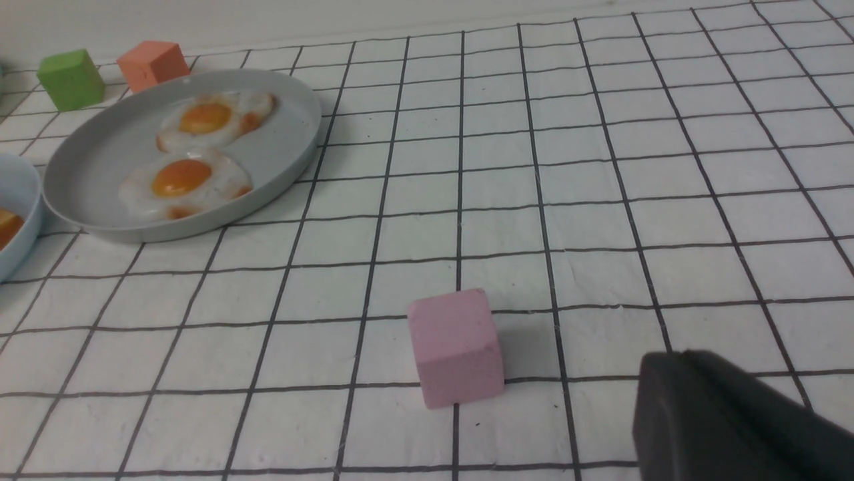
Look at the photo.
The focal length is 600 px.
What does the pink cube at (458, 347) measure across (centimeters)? 3.4
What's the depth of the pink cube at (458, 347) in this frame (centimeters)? 24.3
